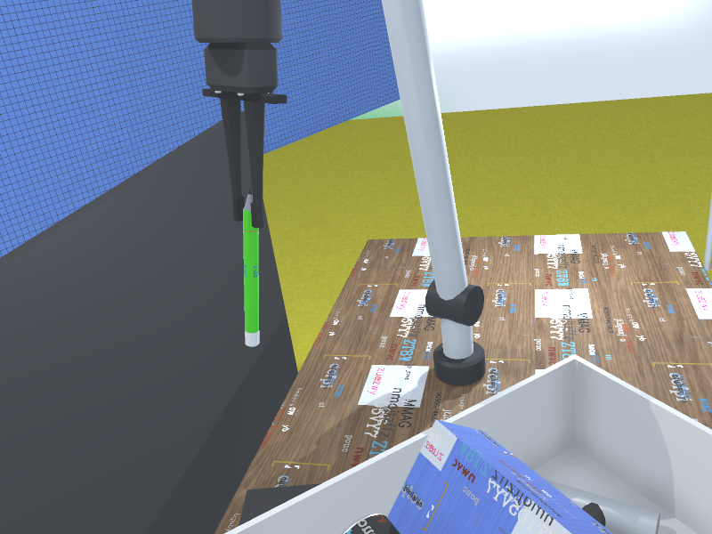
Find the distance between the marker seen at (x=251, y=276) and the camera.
The range from the camera to the marker seen at (x=251, y=276) is 55.4 centimetres.
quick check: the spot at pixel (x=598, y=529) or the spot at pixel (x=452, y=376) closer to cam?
Of the spot at pixel (x=598, y=529) and the spot at pixel (x=452, y=376), the one in front from the camera's view is the spot at pixel (x=598, y=529).
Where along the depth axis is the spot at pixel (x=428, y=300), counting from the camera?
The distance between the lens and the spot at pixel (x=428, y=300) is 83.7 centimetres.
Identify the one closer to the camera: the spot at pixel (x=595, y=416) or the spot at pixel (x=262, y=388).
Between the spot at pixel (x=595, y=416) and the spot at pixel (x=262, y=388), the one that comes first in depth is the spot at pixel (x=595, y=416).
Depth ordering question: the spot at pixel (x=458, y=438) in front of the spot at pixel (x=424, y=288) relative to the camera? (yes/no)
Yes
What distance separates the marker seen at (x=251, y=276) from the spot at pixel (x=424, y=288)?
The marker seen at (x=251, y=276) and the spot at pixel (x=424, y=288) are 60.0 centimetres apart.
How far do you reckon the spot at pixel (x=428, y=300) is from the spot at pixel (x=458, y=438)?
The Euclidean distance from the spot at pixel (x=428, y=300) to the spot at pixel (x=458, y=438) measures 33.3 centimetres.
